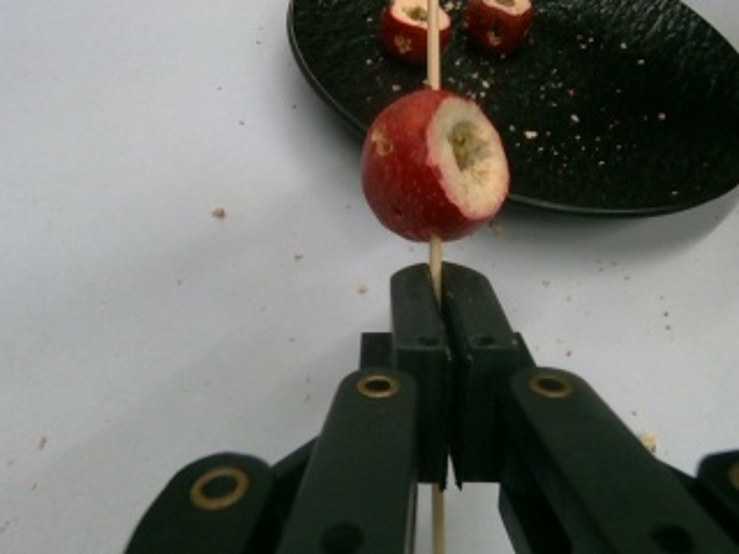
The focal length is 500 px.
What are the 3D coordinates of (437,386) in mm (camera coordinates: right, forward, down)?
(11, 78, 17)

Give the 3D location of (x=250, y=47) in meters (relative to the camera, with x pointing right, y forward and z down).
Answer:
(-0.054, 0.229, -0.105)

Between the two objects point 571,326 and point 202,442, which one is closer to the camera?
point 202,442

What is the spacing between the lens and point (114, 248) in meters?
0.16

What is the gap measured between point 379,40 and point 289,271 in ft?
0.40

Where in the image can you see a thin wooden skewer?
(430, 47)

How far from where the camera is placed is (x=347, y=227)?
0.17m

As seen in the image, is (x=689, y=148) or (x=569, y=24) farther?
(x=569, y=24)

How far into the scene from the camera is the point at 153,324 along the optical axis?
14.7 centimetres

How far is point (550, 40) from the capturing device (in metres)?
0.24

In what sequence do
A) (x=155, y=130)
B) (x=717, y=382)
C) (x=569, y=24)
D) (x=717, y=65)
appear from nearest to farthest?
(x=717, y=382) → (x=155, y=130) → (x=717, y=65) → (x=569, y=24)

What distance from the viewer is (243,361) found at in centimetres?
14.3

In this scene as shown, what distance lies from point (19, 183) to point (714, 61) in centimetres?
29.6

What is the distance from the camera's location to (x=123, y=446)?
0.13 metres

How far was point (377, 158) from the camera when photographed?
86mm

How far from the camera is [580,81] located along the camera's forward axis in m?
0.23

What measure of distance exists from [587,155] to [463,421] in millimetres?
152

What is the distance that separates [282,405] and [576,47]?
8.71 inches
